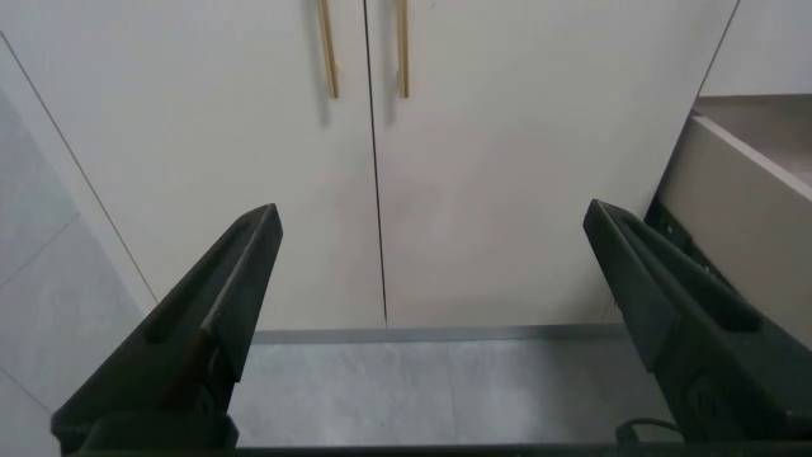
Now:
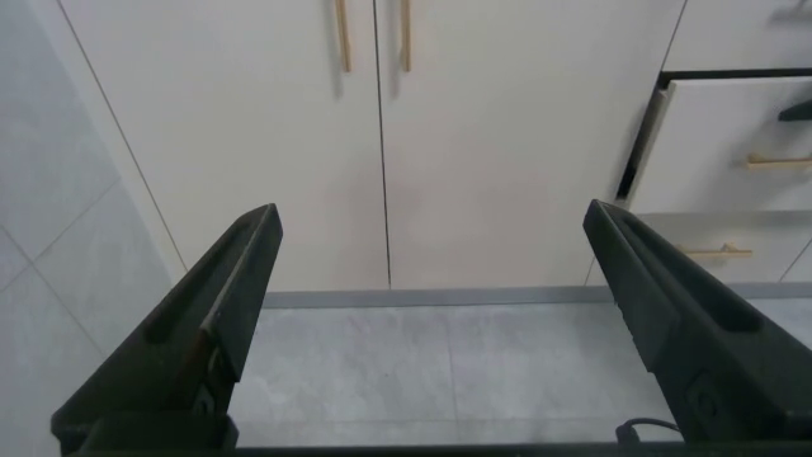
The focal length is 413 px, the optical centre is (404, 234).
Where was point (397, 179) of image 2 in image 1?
[394, 214]
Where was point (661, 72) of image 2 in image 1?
[698, 98]
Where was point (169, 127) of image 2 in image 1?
[132, 158]
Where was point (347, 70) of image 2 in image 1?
[334, 96]
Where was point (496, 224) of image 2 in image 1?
[505, 260]
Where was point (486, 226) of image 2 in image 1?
[493, 263]
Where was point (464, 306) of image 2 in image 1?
[468, 342]
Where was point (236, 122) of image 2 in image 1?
[209, 153]
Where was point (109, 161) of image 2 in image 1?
[65, 196]
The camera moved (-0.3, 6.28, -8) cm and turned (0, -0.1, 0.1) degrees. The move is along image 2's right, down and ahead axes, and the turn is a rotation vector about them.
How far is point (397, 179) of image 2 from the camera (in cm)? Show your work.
Same point in image 1: (394, 214)
Lens distortion: small
Corrected for the turn = (394, 214) rotated by (0, 0.1, -0.1) degrees = (395, 214)
Shift in y = 214 - 179 = 35 px
Pixels from centre = 214 - 234 = -20 px
Depth = (focal length * move down - pixels from centre * move ahead) / shift = (413 * 6.28 - (-20) * (-8)) / 35 = (2593.64 - 160) / 35 = 2433.64 / 35 = 69.5 cm
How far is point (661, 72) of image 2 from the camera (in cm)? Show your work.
Same point in image 1: (698, 98)
Lens distortion: small
Corrected for the turn = (698, 98) rotated by (0, 0.1, -0.1) degrees = (699, 97)
Shift in x = 699 - 661 = 38 px
Pixels from centre = 699 - 404 = 295 px
Depth = (focal length * move right - pixels from centre * move ahead) / shift = (413 * (-0.3) - 295 * (-8)) / 38 = (-123.9 - (-2360)) / 38 = 2236.1 / 38 = 58.8 cm
